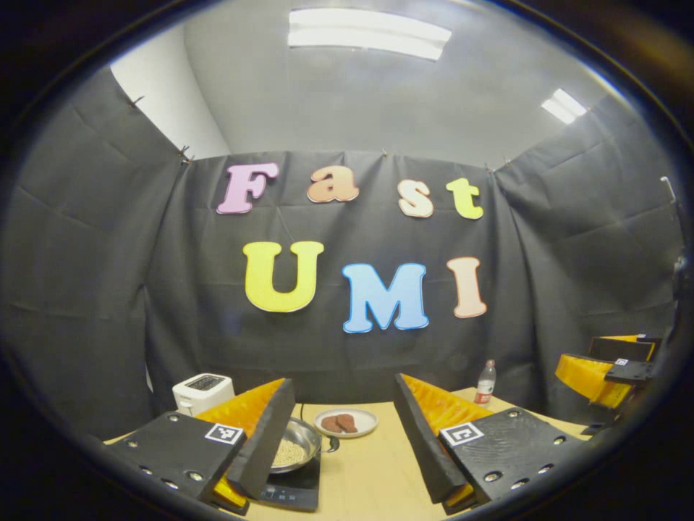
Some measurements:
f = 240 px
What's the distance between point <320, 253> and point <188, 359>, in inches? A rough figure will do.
33 in
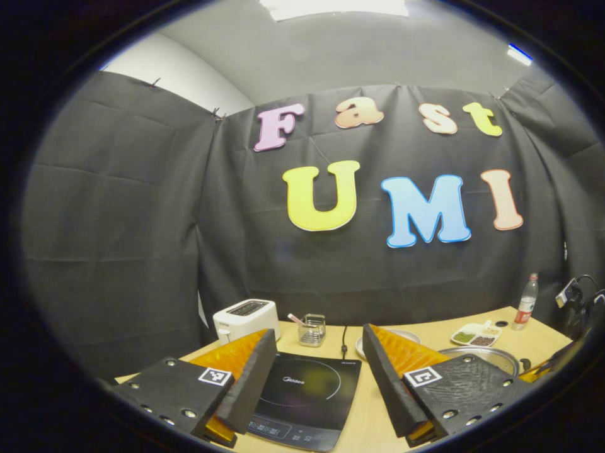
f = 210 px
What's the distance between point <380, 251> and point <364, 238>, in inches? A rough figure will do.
4 in
